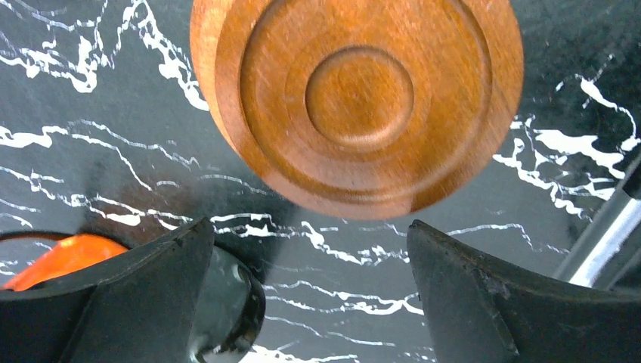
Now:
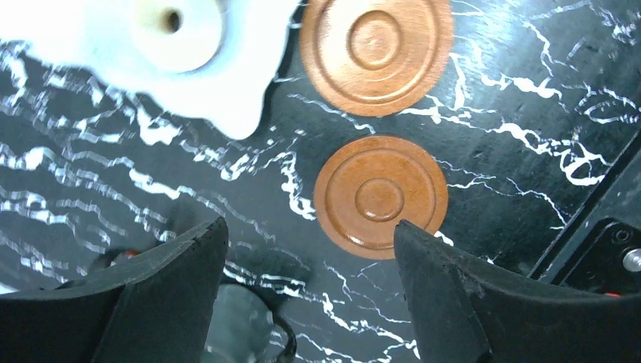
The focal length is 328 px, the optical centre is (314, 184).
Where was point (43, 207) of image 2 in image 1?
out of view
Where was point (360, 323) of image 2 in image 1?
[373, 251]
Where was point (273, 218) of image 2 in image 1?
[177, 130]
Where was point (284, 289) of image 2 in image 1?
[248, 229]
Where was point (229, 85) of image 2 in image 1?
out of view
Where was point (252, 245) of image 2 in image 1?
[175, 181]
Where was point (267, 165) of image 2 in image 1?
[121, 42]
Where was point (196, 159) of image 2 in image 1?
[30, 73]
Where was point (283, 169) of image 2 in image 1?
[146, 39]
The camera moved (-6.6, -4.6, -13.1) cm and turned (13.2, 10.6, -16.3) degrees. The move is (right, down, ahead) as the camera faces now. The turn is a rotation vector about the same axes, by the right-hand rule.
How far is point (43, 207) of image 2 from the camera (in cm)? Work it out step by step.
Match in image 1: out of view, so can't triangulate
Estimated depth ≈ 33.7 cm
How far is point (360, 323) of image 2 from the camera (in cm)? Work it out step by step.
Match in image 1: (373, 251)
Lens distortion: small
Corrected for the turn = (373, 251) rotated by (-13.2, -10.6, 16.3) degrees = (281, 340)
Shift in x = 281 − 360 = -79 px
Pixels from centre = 281 − 314 = -33 px
Depth = (focal length × move right − pixels from centre × move ahead) / shift = (328 × (-6.6) − (-33) × (-13.1)) / (-79) = (-2164.8 − 432.3) / (-79) = -2597.1 / (-79) = 32.9 cm
